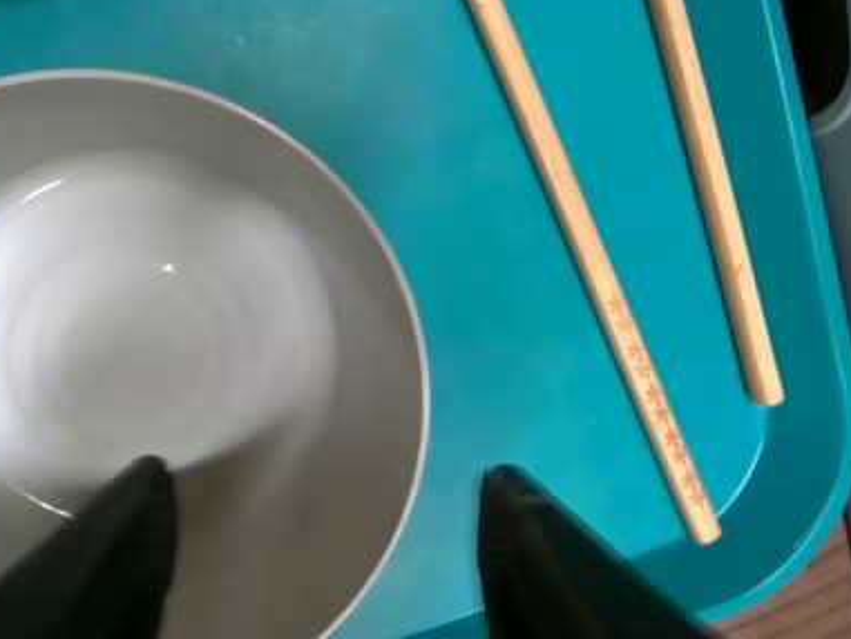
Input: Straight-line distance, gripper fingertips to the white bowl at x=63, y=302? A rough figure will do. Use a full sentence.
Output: Distance from the claw tips to the white bowl at x=63, y=302 is estimated at 10 cm.
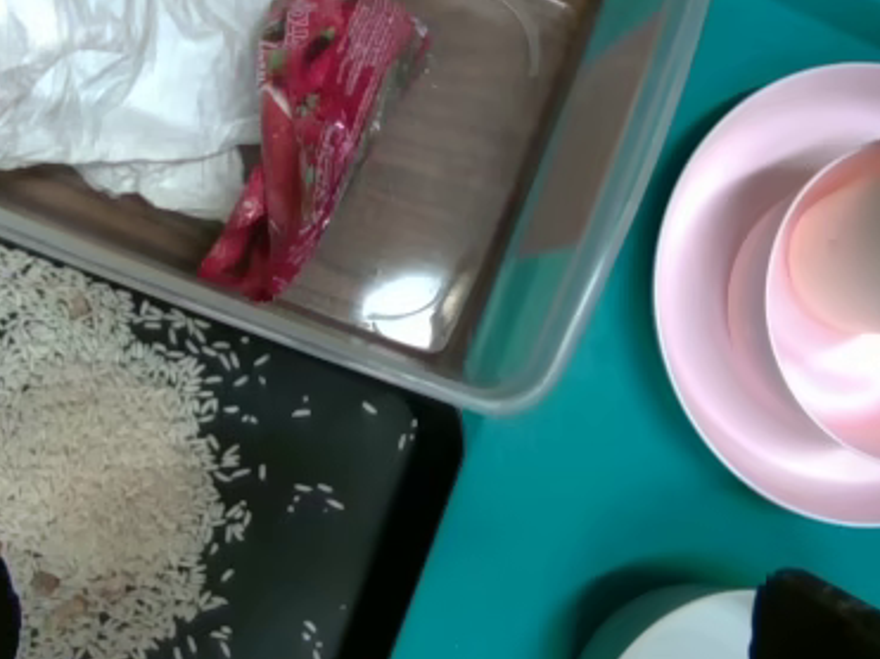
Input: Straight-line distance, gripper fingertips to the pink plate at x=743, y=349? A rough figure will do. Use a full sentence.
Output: Distance from the claw tips to the pink plate at x=743, y=349 is estimated at 26 cm.
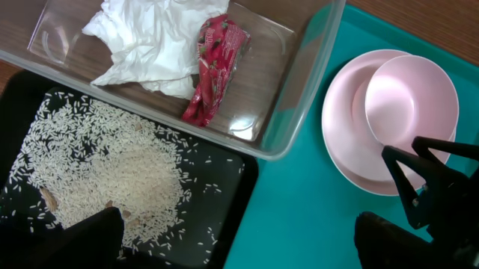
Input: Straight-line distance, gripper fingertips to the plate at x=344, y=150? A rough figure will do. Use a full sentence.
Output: Distance from the claw tips to the plate at x=344, y=150 is estimated at 26 cm.
